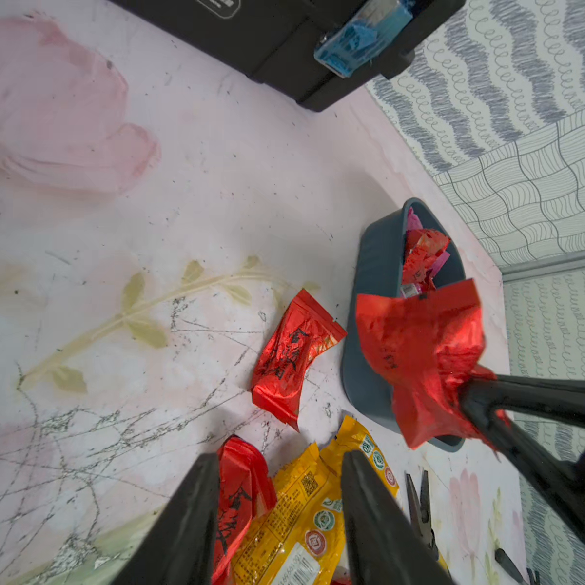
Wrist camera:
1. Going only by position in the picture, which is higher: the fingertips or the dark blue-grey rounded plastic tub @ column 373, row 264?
the dark blue-grey rounded plastic tub @ column 373, row 264
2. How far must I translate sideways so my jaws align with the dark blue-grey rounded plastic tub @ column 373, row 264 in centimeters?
right 10.2 cm
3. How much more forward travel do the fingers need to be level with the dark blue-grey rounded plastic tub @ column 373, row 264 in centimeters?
around 26.8 cm
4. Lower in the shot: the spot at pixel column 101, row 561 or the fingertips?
the spot at pixel column 101, row 561
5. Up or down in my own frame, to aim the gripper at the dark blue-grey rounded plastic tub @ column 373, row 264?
down
